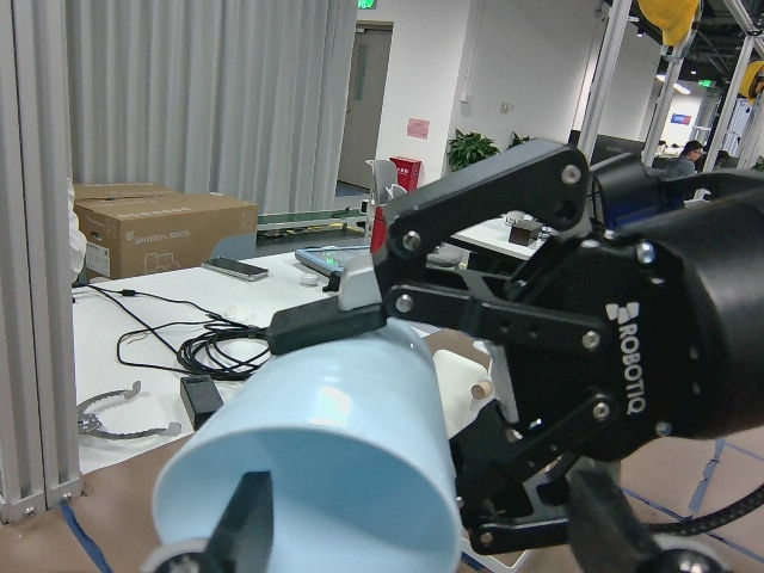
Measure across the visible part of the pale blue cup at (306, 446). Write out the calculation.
Physical size ≈ 6.8 cm
Endpoints: (184, 446), (448, 446)
Size in the image = 448 - 184 = 264 px
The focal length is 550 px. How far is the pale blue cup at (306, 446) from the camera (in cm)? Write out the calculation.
Distance = focal length × physical size / size in the image = 550 × 6.8 / 264 = 14.2 cm
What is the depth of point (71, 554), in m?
0.463
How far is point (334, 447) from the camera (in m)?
0.139
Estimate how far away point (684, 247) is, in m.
0.162
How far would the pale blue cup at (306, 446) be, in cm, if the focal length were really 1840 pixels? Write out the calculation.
Distance = focal length × physical size / size in the image = 1840 × 6.8 / 264 = 47.4 cm
